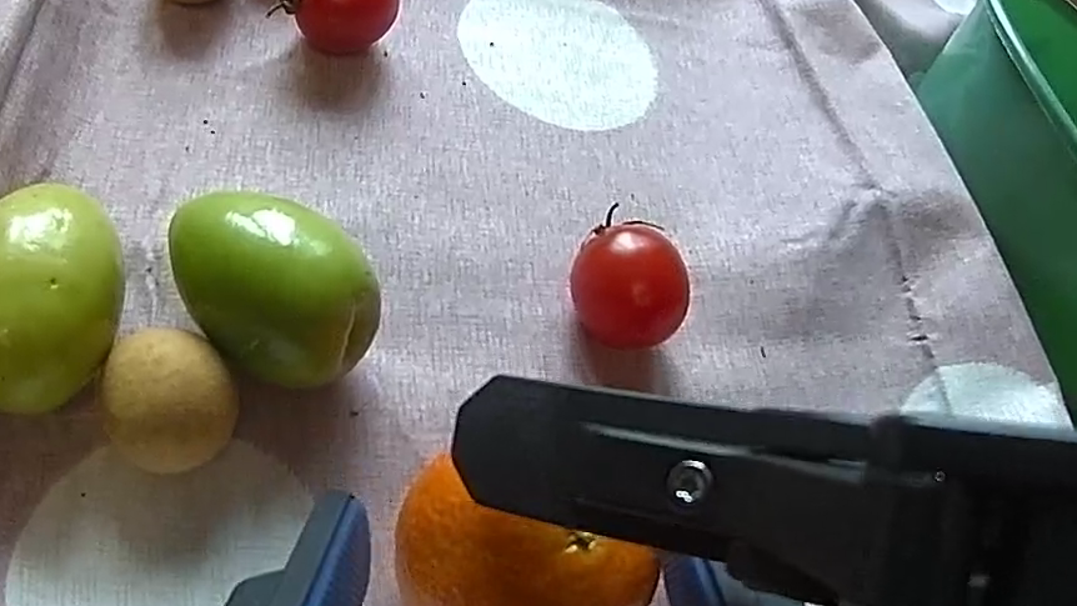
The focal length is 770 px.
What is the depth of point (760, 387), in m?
0.19
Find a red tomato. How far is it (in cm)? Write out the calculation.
Location: (630, 285)
Opposite edges: (599, 343), (661, 228)
Span in the image = √((661 - 599)² + (343 - 228)²) = 131 px
Physical span ≈ 3.0 cm
Depth = focal length · physical span / span in the image = 770 · 3.0 / 131 = 17.6 cm
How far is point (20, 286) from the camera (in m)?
0.11
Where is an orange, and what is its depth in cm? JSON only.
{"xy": [524, 579], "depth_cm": 10.8}
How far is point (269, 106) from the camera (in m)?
0.18
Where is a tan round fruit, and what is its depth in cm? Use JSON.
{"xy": [170, 400], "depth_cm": 12.0}
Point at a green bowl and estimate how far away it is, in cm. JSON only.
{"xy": [1073, 229], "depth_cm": 18.6}
